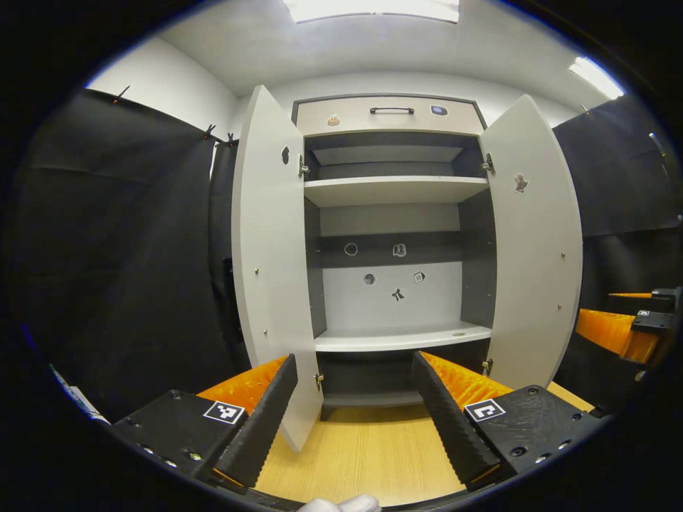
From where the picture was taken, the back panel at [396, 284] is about 76.5 cm away.
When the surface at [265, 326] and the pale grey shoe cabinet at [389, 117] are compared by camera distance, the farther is the pale grey shoe cabinet at [389, 117].
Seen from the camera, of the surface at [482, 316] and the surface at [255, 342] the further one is the surface at [482, 316].
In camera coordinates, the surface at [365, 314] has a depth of 77.9 cm.
